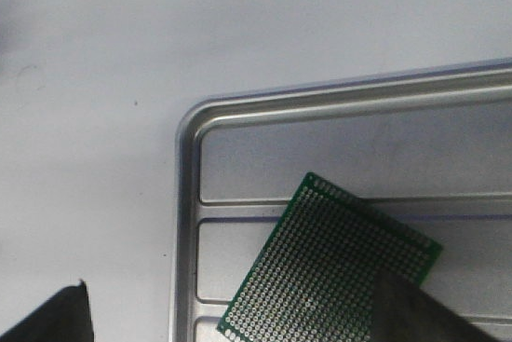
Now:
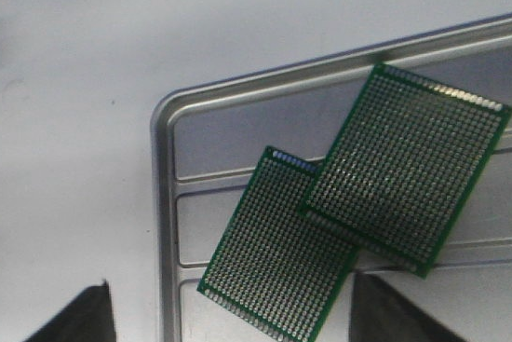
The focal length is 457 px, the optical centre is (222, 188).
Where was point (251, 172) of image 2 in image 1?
[287, 203]
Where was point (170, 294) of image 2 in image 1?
[185, 329]
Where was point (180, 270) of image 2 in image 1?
[197, 305]
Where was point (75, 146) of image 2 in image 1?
[92, 149]
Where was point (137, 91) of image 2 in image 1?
[163, 94]
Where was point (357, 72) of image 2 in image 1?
[420, 99]
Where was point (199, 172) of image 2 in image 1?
[227, 195]
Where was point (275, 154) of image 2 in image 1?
[316, 183]
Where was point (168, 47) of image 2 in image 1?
[201, 47]
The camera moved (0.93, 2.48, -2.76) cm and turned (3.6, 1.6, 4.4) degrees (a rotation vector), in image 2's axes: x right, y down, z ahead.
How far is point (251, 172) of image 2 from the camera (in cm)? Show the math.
Match in image 1: (287, 203)
Lens distortion: small
Corrected for the turn = (287, 203) rotated by (-3.6, -1.6, -4.4) degrees = (276, 227)
Parallax in y = 227 − 172 = 55 px
Pixels from centre = 227 − 188 = 39 px
Depth = (focal length × move down − pixels from centre × move ahead) / parallax = (457 × 2.48 − 39 × (-2.76)) / 55 = (1133.36 − (-107.64)) / 55 = 1241 / 55 = 22.6 cm
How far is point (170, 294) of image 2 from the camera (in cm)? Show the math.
Match in image 1: (185, 329)
Lens distortion: small
Corrected for the turn = (185, 329) rotated by (-3.6, -1.6, -4.4) degrees = (184, 364)
Parallax in y = 364 − 294 = 70 px
Pixels from centre = 364 − 188 = 176 px
Depth = (focal length × move down − pixels from centre × move ahead) / parallax = (457 × 2.48 − 176 × (-2.76)) / 70 = (1133.36 − (-485.76)) / 70 = 1619.12 / 70 = 23.1 cm
